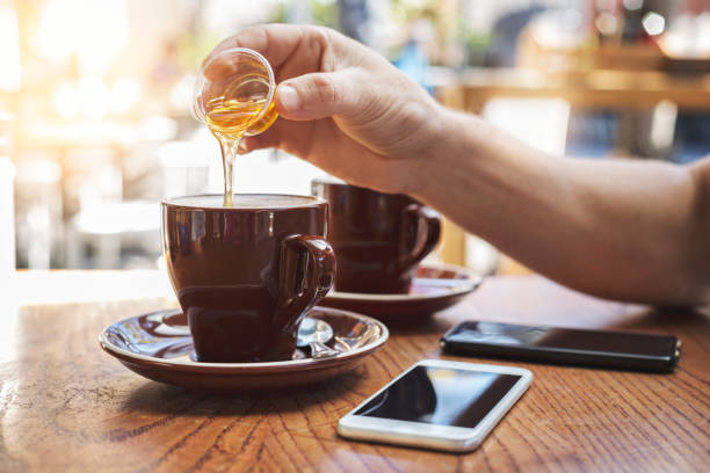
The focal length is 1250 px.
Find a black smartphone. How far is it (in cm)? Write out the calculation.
Position in the image: (564, 344)
Edges: (443, 337), (678, 354)
Size in the image = √((678 − 443)² + (354 − 337)²) = 236 px
True size ≈ 14.0 cm
Distance from the camera = focal length × true size / size in the image = 1250 × 14.0 / 236 = 74.2 cm
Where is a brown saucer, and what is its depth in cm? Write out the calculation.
Position in the image: (178, 365)
Edges: (106, 351), (382, 344)
Size in the image = √((382 − 106)² + (351 − 344)²) = 276 px
True size ≈ 14.5 cm
Distance from the camera = focal length × true size / size in the image = 1250 × 14.5 / 276 = 65.7 cm
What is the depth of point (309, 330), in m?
0.74
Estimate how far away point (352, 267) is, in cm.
84.9
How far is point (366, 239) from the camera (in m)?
0.84
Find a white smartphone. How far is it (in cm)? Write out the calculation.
Position in the image: (437, 406)
Edges: (338, 429), (528, 385)
Size in the image = √((528 − 338)² + (429 − 385)²) = 195 px
True size ≈ 9.6 cm
Distance from the camera = focal length × true size / size in the image = 1250 × 9.6 / 195 = 61.5 cm
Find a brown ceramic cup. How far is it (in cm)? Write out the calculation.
Position in the image: (247, 271)
Edges: (245, 359), (247, 195)
Size in the image = √((247 − 245)² + (359 − 195)²) = 164 px
True size ≈ 8.7 cm
Distance from the camera = focal length × true size / size in the image = 1250 × 8.7 / 164 = 66.3 cm
